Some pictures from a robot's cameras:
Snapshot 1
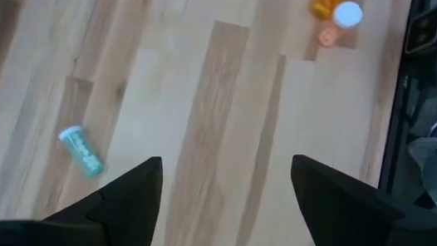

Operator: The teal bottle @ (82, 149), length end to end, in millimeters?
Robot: Roughly 65 millimeters at its longest.
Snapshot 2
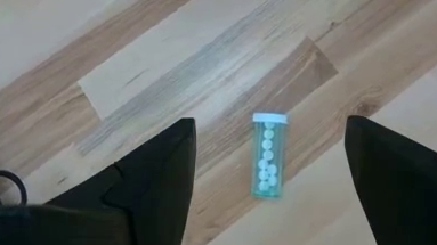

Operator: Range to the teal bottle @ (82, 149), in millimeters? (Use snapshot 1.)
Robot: 325 millimeters or so.
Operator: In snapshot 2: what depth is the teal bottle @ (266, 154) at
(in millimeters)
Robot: The teal bottle @ (266, 154) sits about 283 millimeters away.
